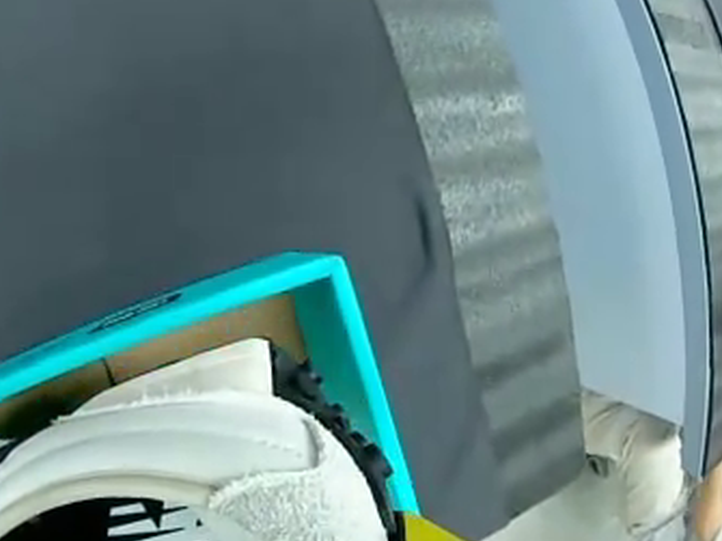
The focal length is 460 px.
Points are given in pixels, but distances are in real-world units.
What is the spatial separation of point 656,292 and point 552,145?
32.0 centimetres

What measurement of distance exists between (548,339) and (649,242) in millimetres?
366

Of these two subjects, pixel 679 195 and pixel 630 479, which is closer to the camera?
pixel 679 195

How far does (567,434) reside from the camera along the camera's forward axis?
43.5 cm

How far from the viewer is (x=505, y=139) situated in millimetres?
392

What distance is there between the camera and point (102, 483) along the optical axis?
2.93 inches

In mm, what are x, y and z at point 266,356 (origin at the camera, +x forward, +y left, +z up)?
(142, 30, -27)

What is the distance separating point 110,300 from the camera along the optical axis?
0.956 feet

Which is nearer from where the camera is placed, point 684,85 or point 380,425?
point 380,425

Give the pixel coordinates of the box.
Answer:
[339,317]

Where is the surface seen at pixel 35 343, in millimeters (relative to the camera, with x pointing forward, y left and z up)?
(273, 242, -44)

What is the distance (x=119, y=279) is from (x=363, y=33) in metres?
0.268

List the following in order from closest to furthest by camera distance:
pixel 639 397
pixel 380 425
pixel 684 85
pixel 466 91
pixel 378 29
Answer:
pixel 380 425
pixel 378 29
pixel 466 91
pixel 684 85
pixel 639 397

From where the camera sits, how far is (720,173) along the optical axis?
0.530 m

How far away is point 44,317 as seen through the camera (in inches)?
10.83

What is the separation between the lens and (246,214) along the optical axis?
32.2 centimetres

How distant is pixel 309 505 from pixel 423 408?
314 mm

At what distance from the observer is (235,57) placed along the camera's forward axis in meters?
0.314
